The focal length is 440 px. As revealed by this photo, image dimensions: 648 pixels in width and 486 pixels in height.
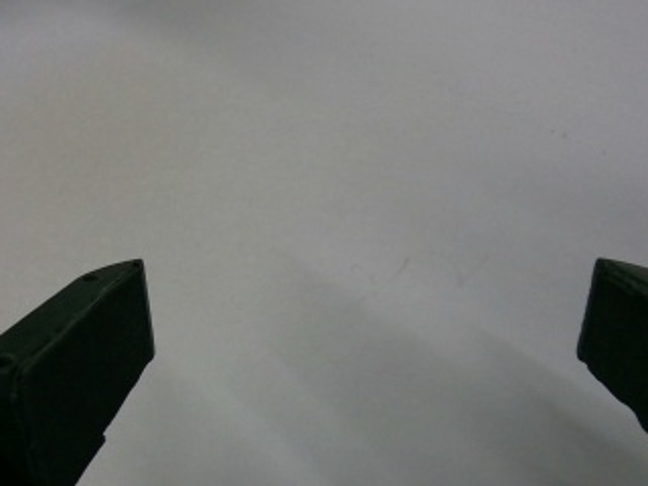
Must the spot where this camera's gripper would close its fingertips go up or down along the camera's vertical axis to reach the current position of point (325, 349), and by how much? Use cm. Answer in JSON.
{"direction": "down", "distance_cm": 2.6}

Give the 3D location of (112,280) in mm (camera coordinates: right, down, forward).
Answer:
(-40, 7, 82)

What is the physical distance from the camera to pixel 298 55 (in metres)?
0.230

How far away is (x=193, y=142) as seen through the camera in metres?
0.205

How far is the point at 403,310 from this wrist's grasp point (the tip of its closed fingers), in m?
0.033

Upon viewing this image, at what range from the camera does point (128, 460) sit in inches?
4.98

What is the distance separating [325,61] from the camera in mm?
222

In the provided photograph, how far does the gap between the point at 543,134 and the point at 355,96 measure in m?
0.082

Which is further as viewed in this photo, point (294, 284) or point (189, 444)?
point (294, 284)

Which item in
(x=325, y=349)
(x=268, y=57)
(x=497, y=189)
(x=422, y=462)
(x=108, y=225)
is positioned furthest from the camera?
(x=268, y=57)

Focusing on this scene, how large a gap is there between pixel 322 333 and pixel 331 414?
0.97 inches

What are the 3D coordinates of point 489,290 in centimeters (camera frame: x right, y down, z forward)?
(5.1, 1.5, 13.5)

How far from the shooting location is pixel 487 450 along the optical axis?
11.1cm

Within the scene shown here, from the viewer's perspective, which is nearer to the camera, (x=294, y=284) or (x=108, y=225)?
(x=294, y=284)

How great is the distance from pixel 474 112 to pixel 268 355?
0.127m

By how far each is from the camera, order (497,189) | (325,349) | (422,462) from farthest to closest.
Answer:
(497,189)
(325,349)
(422,462)

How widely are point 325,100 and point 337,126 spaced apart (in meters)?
0.020

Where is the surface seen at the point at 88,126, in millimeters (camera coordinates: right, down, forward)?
(-124, -61, 230)

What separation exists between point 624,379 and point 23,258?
209 millimetres

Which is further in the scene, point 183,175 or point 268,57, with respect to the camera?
point 268,57

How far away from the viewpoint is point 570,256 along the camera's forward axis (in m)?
0.137

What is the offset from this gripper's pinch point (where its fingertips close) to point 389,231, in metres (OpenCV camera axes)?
(0.015, -0.010, 0.043)

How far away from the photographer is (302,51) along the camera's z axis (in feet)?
0.761

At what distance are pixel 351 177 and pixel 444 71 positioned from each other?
2.88 inches

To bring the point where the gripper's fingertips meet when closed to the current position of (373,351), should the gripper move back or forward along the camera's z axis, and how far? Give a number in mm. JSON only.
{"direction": "forward", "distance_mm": 19}

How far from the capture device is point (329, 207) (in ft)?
0.547

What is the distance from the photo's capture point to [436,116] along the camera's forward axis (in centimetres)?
18.4
